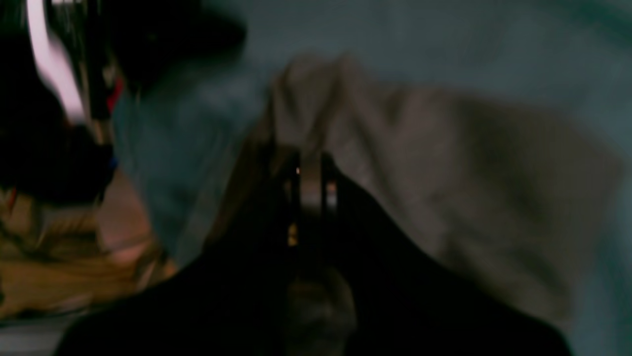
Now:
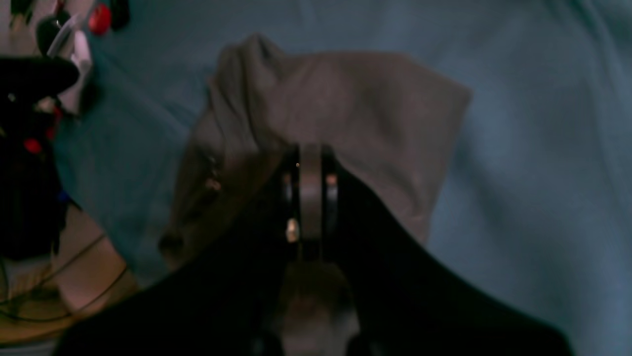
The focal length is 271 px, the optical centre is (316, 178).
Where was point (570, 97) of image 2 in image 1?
out of view
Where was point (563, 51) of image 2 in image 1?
out of view
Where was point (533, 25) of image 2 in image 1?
out of view
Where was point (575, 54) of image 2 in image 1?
out of view
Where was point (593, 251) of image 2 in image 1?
out of view
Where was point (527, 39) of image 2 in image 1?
out of view
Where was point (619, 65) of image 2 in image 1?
out of view
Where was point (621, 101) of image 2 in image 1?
out of view
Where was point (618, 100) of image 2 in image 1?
out of view
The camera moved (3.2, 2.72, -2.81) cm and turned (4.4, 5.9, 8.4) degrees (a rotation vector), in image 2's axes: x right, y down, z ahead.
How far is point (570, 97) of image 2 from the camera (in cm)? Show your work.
Match in image 1: out of view, so can't triangulate
Depth ≈ 13.9 cm
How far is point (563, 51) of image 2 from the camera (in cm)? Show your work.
Match in image 1: out of view, so can't triangulate
Depth ≈ 14.4 cm
